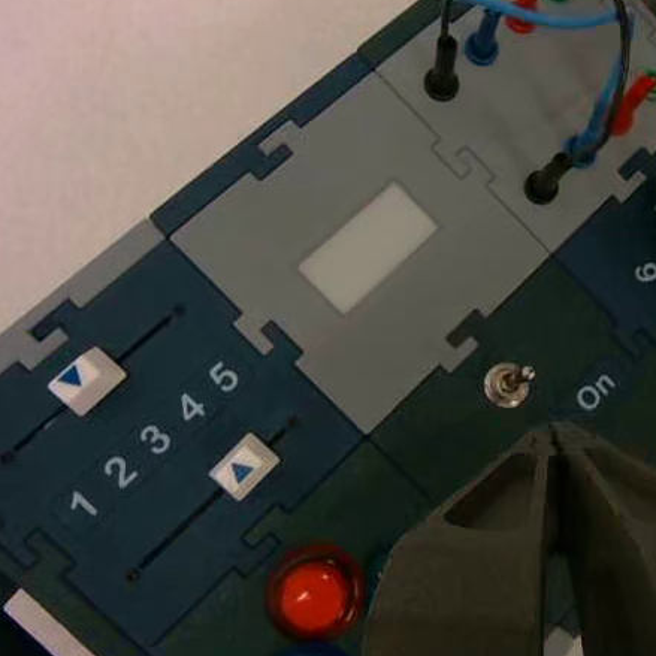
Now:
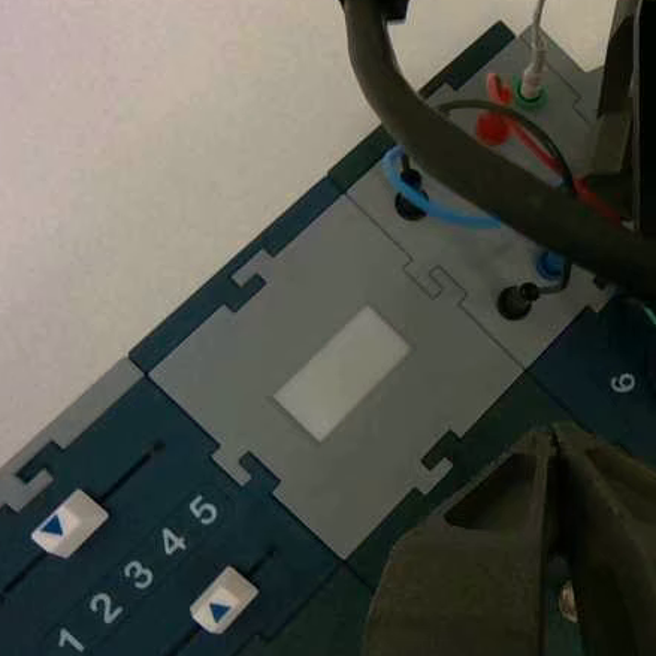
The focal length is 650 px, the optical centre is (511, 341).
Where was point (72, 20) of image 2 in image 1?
out of view
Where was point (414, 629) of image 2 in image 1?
on the gripper
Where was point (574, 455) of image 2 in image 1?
on the gripper
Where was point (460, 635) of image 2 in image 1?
on the gripper
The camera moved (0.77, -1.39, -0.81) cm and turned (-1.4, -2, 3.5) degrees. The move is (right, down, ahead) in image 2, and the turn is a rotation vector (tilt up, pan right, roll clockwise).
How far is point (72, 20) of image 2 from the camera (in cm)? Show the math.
Match in image 1: out of view, so can't triangulate
Depth by eye ≈ 31.6 cm
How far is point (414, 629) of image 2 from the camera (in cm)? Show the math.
Match in image 1: it moves with the camera, so can't triangulate
Depth by eye ≈ 7.0 cm
